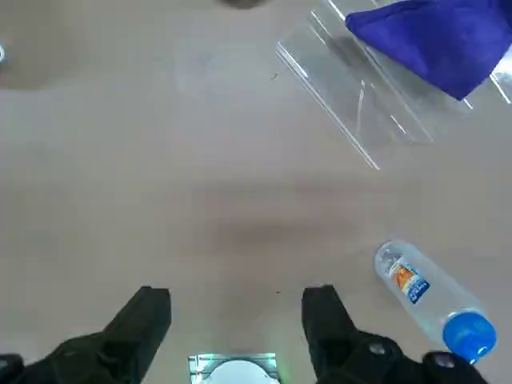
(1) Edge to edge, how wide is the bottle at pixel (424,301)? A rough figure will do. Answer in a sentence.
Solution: Measured across, the bottle at pixel (424,301) comes to 9 centimetres.
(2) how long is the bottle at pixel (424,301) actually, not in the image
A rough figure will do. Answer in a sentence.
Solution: The maximum extent of the bottle at pixel (424,301) is roughly 24 centimetres.
